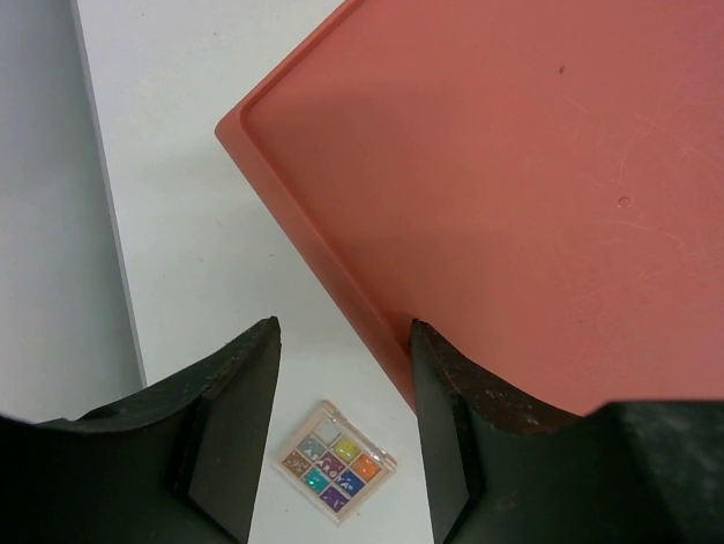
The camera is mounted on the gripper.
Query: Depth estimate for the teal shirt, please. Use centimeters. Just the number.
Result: Teal shirt not found
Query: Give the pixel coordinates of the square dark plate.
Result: Not visible
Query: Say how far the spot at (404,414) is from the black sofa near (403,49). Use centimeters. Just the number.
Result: Not in the image
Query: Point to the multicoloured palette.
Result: (335,461)
